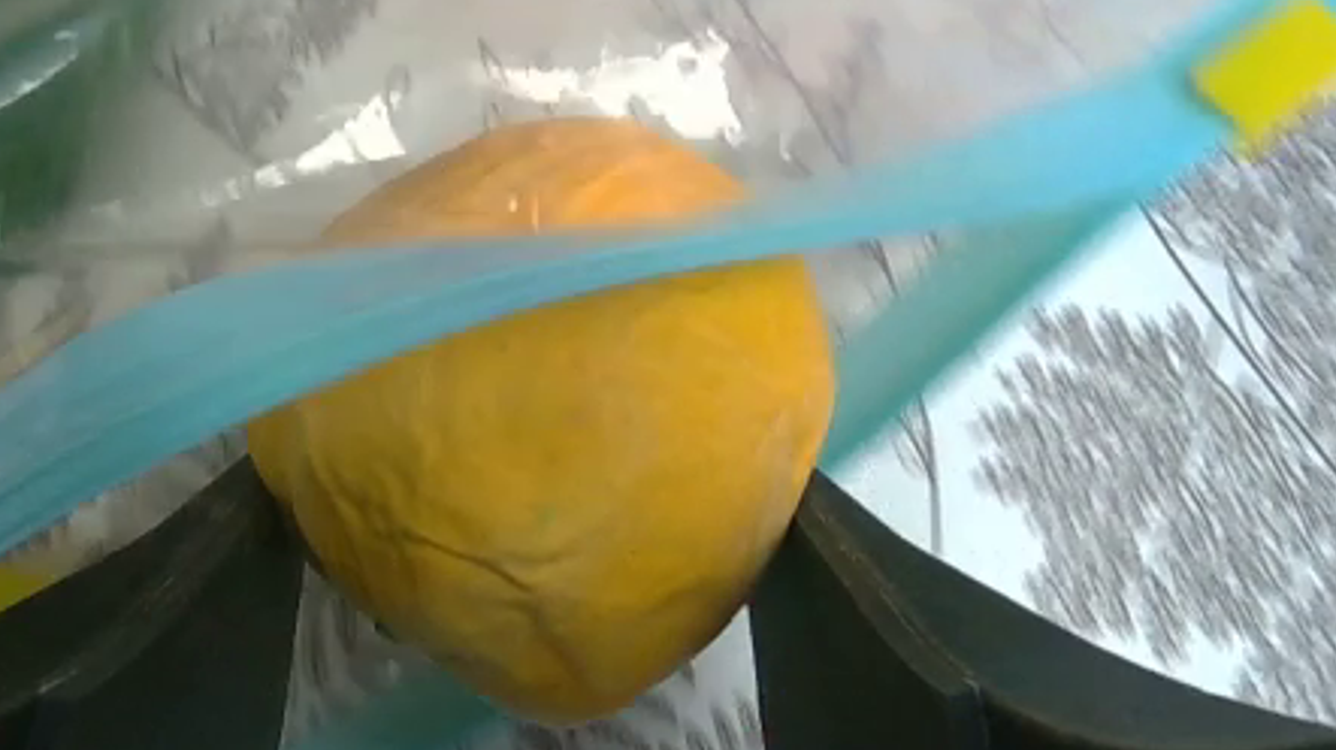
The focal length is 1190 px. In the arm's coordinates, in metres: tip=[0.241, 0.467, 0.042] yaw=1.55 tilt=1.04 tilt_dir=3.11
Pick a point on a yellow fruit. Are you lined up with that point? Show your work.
Yellow fruit: at (554, 491)
Where the gripper would land if it went straight down: (528, 474)
Gap right in the picture ≈ 0.003 m
Gap up in the picture ≈ -0.003 m
Picture right, in the arm's axes = (cos(yaw), sin(yaw)) = (cos(1.55), sin(1.55)) = (0.021, 1.000)
Picture up, in the arm's axes = (-sin(yaw), cos(yaw)) = (-1.000, 0.021)
Move = gap right * picture right + gap up * picture up = 0.003 * (0.021, 1.000) + (-0.003) * (-1.000, 0.021) = (0.003, 0.003) m
Goal = tip + move = (0.241, 0.467) + (0.003, 0.003) = (0.244, 0.470) m
Length of the move = sqrt(0.003^2 + 0.003^2) = 0.004 m
Lined up (within 0.02 m)? 0.004 < 0.02, so yes
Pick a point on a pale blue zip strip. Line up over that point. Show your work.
Pale blue zip strip: at (312, 316)
Where the gripper would land if it went straight down: (528, 474)
Gap right in the picture ≈ -0.020 m
Gap up in the picture ≈ 0.014 m
Picture right, in the arm's axes = (cos(yaw), sin(yaw)) = (cos(1.55), sin(1.55)) = (0.021, 1.000)
Picture up, in the arm's axes = (-sin(yaw), cos(yaw)) = (-1.000, 0.021)
Move = gap right * picture right + gap up * picture up = -0.020 * (0.021, 1.000) + 0.014 * (-1.000, 0.021) = (-0.014, -0.020) m
Goal = tip + move = (0.241, 0.467) + (-0.014, -0.020) = (0.227, 0.447) m
Length of the move = sqrt((-0.014)^2 + (-0.020)^2) = 0.024 m
Lined up before the move (within 0.02 m)? 0.024 >= 0.02, so no
